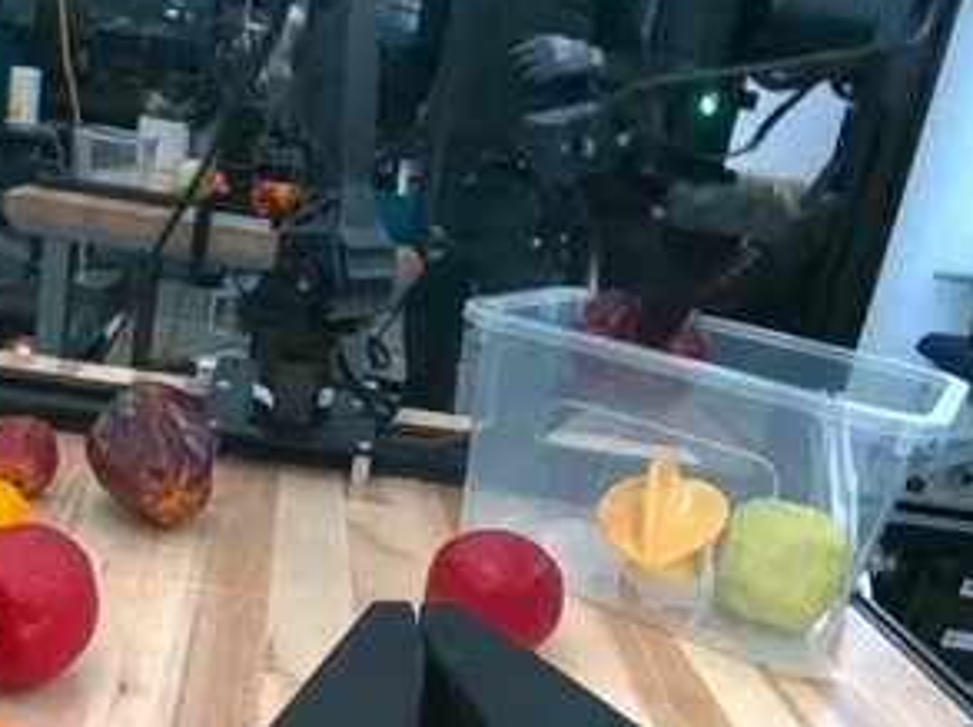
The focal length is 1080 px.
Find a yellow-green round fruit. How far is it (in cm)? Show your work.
Pixel: (782, 546)
Edge pixels: (718, 548), (843, 580)
Size in the image = sqrt((843 - 718)^2 + (580 - 548)^2) = 129 px
Physical size: about 6.3 cm
Distance from the camera = focal length * physical size / size in the image = 1080 * 6.3 / 129 = 52.7 cm
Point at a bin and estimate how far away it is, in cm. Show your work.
Pixel: (792, 419)
Edge pixels: (471, 429), (882, 525)
Size in the image = sqrt((882 - 471)^2 + (525 - 429)^2) = 422 px
Physical size: about 21.6 cm
Distance from the camera = focal length * physical size / size in the image = 1080 * 21.6 / 422 = 55.3 cm
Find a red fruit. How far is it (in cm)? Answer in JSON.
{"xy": [14, 582], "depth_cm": 42.7}
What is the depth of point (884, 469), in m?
0.513
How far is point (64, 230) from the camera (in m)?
2.051
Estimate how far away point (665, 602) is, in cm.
58.8
